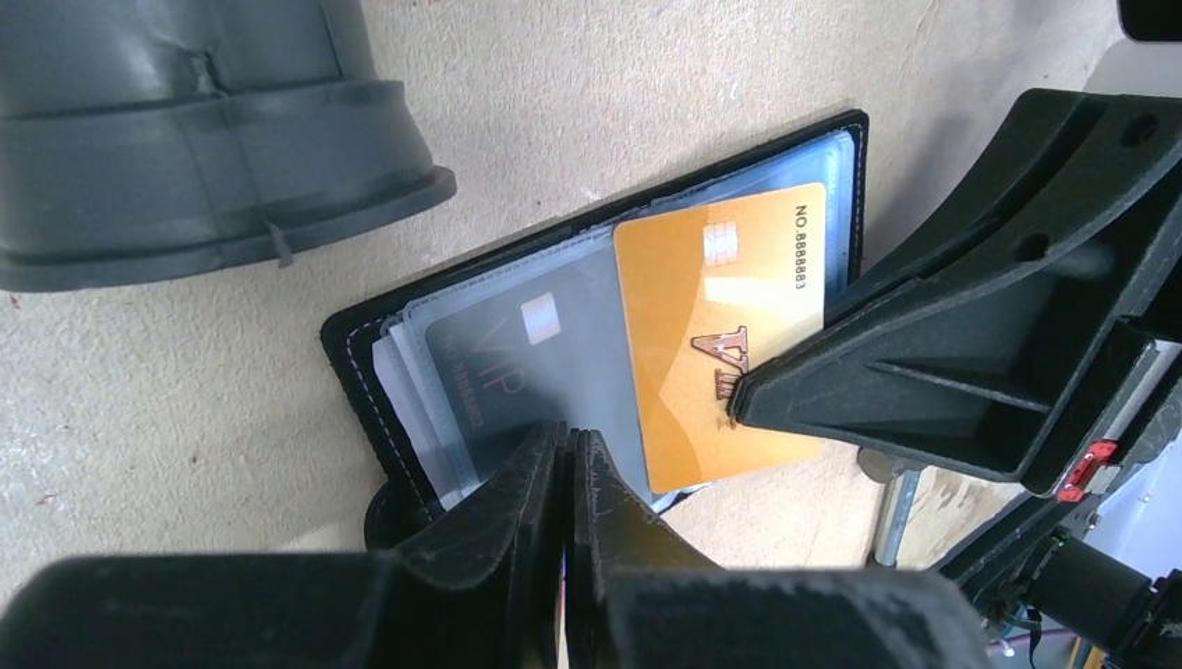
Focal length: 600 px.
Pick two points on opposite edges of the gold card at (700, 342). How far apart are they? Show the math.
Actual size ~ 5.5 cm
Endpoints: (630, 353), (822, 325)
Size in the image = sqrt((822 - 630)**2 + (353 - 325)**2) = 194 px
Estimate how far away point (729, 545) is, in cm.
23.2
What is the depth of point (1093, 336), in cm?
14.8
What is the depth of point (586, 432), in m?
0.137
